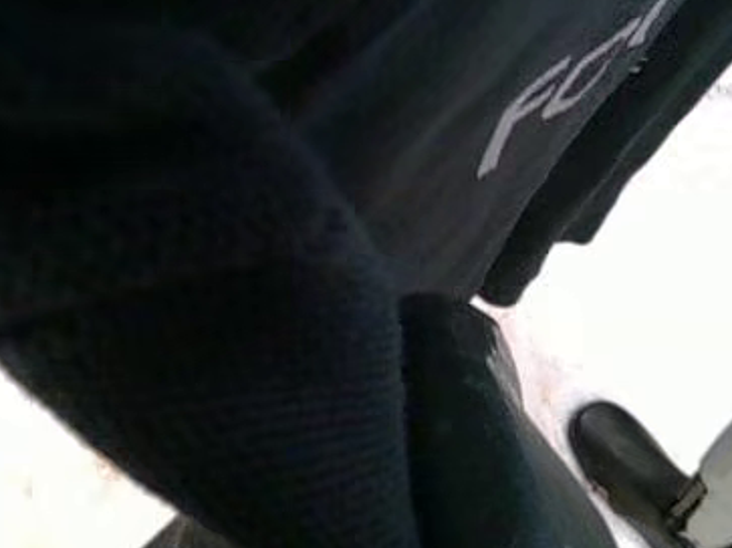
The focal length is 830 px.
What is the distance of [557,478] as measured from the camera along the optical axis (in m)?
0.066

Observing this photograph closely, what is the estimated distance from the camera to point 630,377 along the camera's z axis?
2.573ft

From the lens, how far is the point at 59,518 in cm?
68.4

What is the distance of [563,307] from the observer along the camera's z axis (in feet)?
2.631

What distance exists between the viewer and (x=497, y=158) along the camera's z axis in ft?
0.672

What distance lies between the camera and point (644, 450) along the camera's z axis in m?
0.736

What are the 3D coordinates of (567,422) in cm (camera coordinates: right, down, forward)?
(18.4, 13.6, 76.5)

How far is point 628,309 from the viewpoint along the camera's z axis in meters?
0.806

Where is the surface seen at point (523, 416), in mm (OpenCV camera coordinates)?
(13, 12, 72)

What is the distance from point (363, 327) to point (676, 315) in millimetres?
807

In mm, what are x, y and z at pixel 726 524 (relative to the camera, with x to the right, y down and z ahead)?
(260, 182, 611)

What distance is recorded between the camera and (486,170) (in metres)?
0.206

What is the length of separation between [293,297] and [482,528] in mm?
22

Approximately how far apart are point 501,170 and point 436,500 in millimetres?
173

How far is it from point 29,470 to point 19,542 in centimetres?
6.1

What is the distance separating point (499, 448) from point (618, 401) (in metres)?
0.752

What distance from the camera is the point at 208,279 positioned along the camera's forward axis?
0.182 ft

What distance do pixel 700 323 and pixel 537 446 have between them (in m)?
0.800
